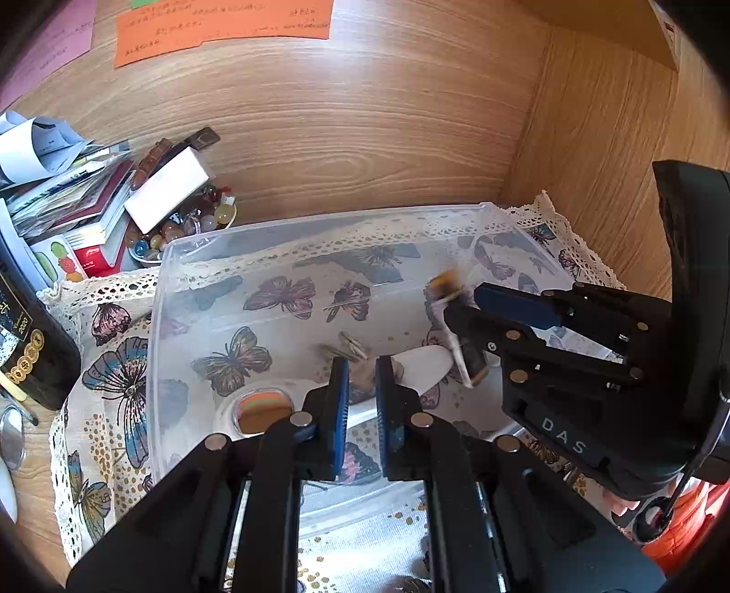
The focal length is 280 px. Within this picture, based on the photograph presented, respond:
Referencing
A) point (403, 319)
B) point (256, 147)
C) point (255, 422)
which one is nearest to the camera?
point (255, 422)

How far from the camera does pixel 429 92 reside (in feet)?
0.844

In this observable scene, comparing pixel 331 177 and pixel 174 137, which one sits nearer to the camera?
pixel 174 137

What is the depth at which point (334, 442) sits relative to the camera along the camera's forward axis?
0.071 metres

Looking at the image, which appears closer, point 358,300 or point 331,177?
point 358,300

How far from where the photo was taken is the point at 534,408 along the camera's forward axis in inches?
3.03

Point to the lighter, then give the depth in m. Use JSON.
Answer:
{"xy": [450, 292], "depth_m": 0.159}

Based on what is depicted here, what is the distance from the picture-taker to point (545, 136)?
29.8 centimetres

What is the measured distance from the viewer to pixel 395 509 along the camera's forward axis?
118 mm

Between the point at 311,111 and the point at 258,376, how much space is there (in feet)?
0.804

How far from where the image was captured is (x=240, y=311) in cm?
19.8

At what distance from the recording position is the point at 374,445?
0.145m

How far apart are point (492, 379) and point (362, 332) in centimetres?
10.3

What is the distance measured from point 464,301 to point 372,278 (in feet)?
0.329

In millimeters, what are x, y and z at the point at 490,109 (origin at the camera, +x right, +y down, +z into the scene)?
(171, -253, 294)

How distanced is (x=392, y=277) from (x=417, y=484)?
0.555 feet

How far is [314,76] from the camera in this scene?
20.6 cm

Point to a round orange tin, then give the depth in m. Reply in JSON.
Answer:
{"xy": [262, 408], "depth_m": 0.117}

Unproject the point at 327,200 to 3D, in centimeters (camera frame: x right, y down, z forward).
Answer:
(-4.5, -11.0, 31.6)
